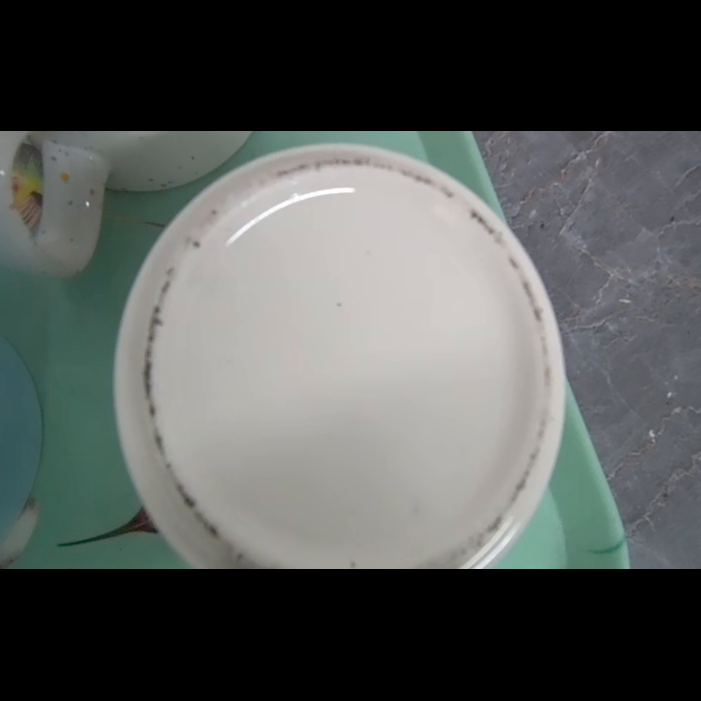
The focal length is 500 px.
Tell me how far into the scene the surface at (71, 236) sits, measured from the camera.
148 millimetres from the camera.

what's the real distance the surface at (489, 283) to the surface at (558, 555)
Looks like 116 millimetres.

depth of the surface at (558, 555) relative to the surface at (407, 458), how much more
About 86 millimetres.

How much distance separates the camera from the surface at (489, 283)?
88 millimetres from the camera.

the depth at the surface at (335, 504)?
I'd say 78 millimetres.

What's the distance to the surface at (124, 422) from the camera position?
77 millimetres from the camera.

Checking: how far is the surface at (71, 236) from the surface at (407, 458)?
Around 124 millimetres, point to point.

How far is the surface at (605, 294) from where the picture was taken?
It's 186 millimetres away.

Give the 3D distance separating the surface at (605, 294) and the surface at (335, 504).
Best guess: 151 millimetres.

